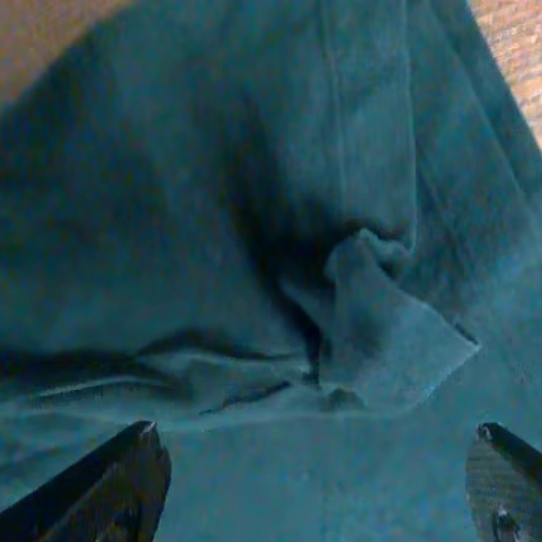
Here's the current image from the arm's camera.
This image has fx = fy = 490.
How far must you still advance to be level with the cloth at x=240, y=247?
3.1 in
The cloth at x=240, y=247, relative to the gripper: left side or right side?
Left
